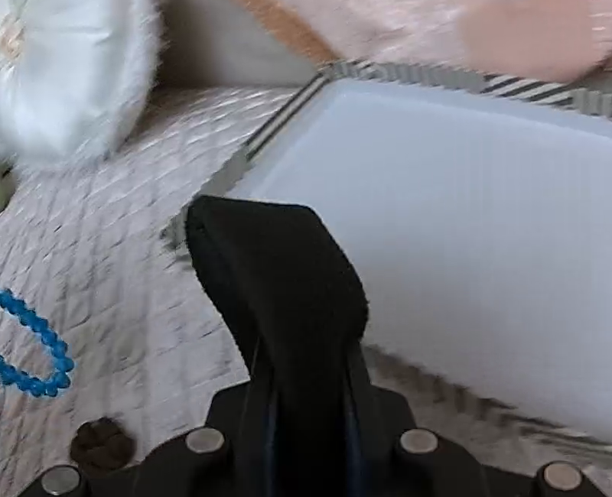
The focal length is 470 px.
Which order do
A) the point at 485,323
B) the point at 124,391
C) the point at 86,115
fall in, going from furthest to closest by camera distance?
1. the point at 86,115
2. the point at 124,391
3. the point at 485,323

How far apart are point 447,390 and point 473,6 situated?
10.24 inches

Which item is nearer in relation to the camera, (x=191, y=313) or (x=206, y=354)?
(x=206, y=354)

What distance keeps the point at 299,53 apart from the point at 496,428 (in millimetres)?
401

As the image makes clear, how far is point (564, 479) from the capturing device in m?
0.064

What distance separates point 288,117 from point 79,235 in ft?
0.790

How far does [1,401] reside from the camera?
0.320 meters

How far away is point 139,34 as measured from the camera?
426 mm

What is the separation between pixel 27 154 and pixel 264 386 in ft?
1.913

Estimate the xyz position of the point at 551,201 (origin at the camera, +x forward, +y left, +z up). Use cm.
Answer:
(26.5, -15.5, 2.8)

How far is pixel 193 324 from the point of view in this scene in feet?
1.016

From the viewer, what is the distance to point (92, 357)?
1.054ft

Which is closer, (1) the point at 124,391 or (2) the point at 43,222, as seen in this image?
(1) the point at 124,391

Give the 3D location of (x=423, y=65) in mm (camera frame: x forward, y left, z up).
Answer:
(346, -94, 145)

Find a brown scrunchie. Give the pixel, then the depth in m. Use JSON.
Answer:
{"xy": [103, 442], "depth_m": 0.252}

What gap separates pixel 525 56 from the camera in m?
0.289

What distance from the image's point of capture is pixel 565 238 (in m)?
0.246

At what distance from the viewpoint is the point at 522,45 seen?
0.284 m
